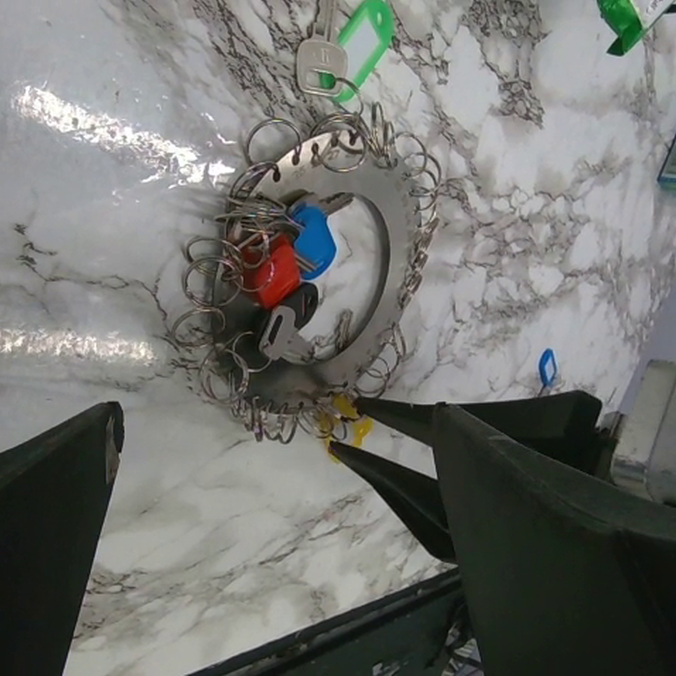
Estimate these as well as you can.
[request] Does reaching the blue tag near (314, 243) mean moving the hand left or right? Tell me briefly.
[reply] To grasp the blue tag near (314, 243), the jaws have to slide right.
[request] State whether the green snack bag near (628, 26) appears left or right of the gripper. Tell me briefly.
[reply] The green snack bag near (628, 26) lies to the gripper's right.
[request] From fingertips to the green tag near (368, 33), what's the distance? Tell me briefly.
[reply] From the fingertips, the distance to the green tag near (368, 33) comes to 18.0 cm.
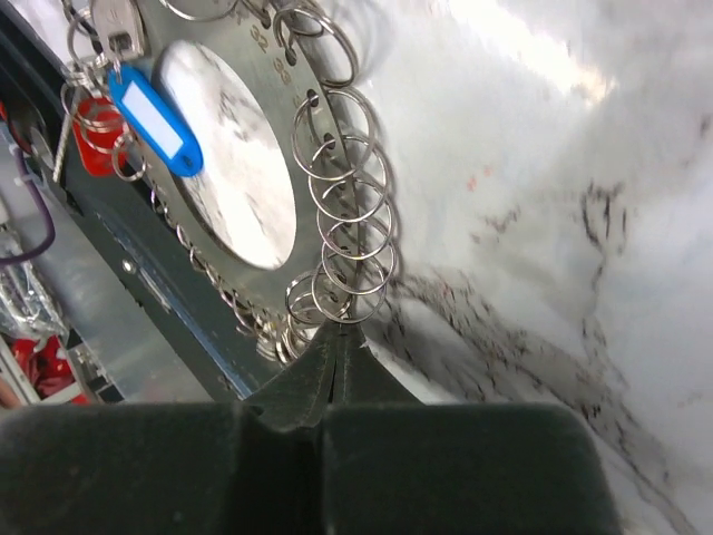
[request] Does reaching the blue tag near (145, 110) mean moving the hand left or right? Tell me briefly.
[reply] To grasp the blue tag near (145, 110), the jaws have to slide left.
[request] State whether the red tag near (97, 110) appears left or right of the gripper. Tell me briefly.
[reply] The red tag near (97, 110) lies to the gripper's left.
[request] From fingertips to the silver key near (117, 17), what's the distance? Tell me briefly.
[reply] From the fingertips, the distance to the silver key near (117, 17) comes to 14.0 cm.
